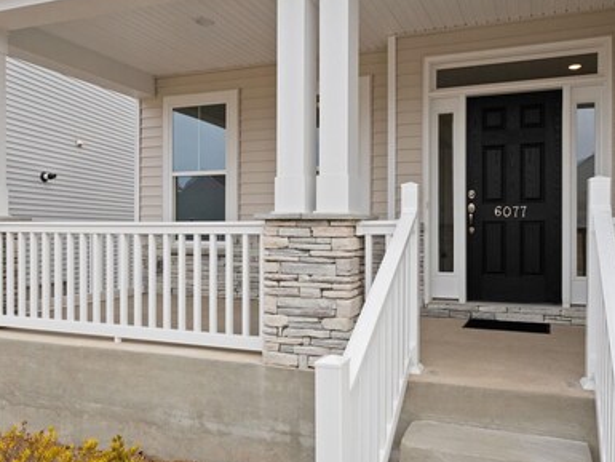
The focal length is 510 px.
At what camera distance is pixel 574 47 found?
157 inches

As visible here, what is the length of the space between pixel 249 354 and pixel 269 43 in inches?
124

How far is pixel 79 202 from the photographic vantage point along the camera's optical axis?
9571 mm

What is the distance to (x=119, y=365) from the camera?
352cm

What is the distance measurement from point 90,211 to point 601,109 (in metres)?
8.67

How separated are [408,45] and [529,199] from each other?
5.85 ft

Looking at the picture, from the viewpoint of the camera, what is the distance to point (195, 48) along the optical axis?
5.29m

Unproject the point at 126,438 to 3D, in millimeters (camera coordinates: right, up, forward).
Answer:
(-1171, -1377, 3487)

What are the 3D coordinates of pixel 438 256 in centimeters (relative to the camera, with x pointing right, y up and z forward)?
(121, -24, 452)

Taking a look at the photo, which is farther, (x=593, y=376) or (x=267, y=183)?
(x=267, y=183)

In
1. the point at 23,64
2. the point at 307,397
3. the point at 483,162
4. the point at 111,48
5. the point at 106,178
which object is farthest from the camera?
the point at 106,178

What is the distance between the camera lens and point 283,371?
2963 millimetres

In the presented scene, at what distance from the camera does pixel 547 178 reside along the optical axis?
4.09m

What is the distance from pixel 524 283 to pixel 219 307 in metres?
2.88

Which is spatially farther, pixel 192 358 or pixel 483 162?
pixel 483 162

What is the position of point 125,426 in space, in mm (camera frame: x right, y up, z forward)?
(-1183, -1295, 3498)

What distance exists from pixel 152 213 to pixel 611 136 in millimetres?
4984

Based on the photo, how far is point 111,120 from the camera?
34.3 feet

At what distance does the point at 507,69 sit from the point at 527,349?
246 centimetres

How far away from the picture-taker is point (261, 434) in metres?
3.02

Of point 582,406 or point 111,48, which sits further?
point 111,48

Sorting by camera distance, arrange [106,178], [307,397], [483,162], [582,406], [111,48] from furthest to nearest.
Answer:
[106,178], [111,48], [483,162], [307,397], [582,406]

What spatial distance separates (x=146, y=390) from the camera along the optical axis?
3419 mm
